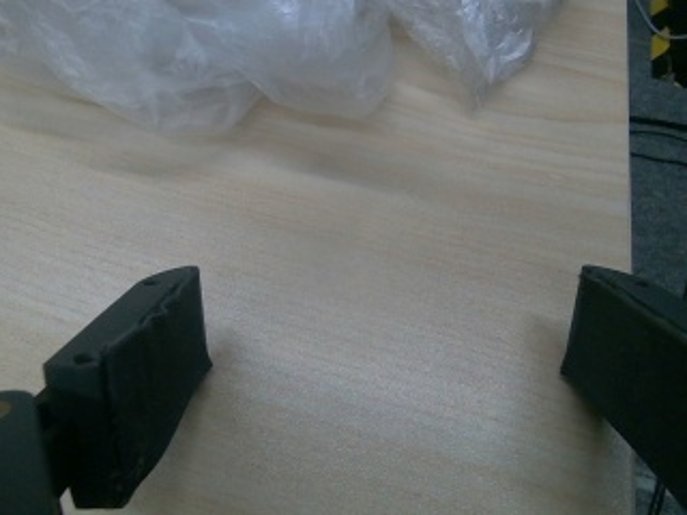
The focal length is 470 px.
(1) Give the depth of the spot at column 192, row 385 relative to the camera. Give it in cm.
Solution: 9.4 centimetres
(2) How much more remote from the camera is the spot at column 679, row 39 than the spot at column 471, row 284 (cm)?
Solution: 106.3 centimetres
(3) How far into the scene is the spot at column 451, row 307, counting from the camera (cm)?
Solution: 11.7 centimetres
(4) How far away does the spot at column 50, row 179 sit from the point where this was shot (cm)?
Solution: 13.3 centimetres
(5) Distance between the spot at column 456, row 172 and the spot at column 192, row 385 please
Give it in cm.
Solution: 9.0 centimetres
(6) Tell me if the spot at column 456, row 172 is beyond 7 centimetres from the camera.
Solution: yes
(7) Checking: how far is the spot at column 338, row 222 from my camera right now (cm)?
Solution: 12.5 centimetres
